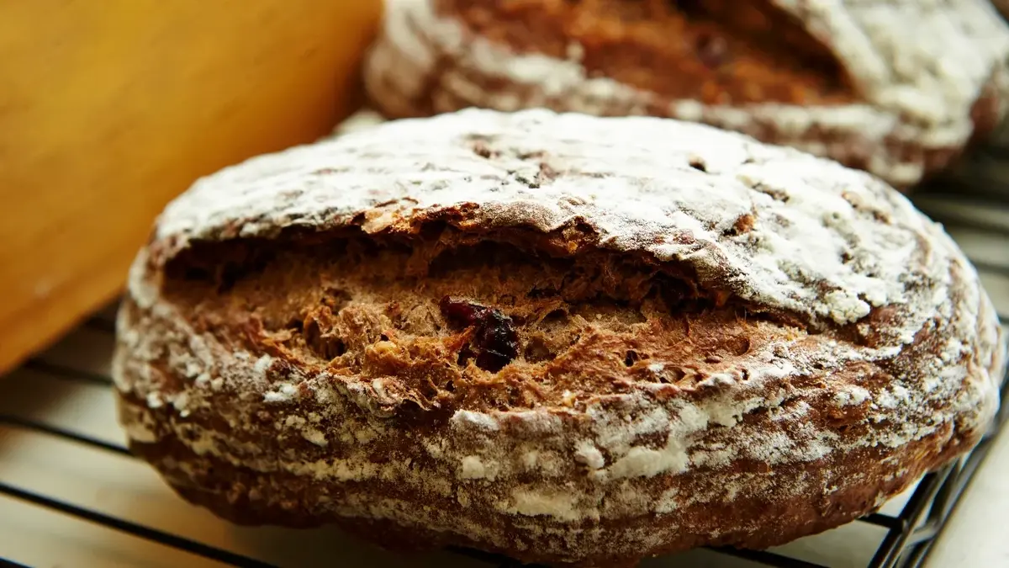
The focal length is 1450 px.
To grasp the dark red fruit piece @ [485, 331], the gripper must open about 1.0cm.
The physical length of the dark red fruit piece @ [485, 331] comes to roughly 1.9cm.
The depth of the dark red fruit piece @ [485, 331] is 29.9cm.
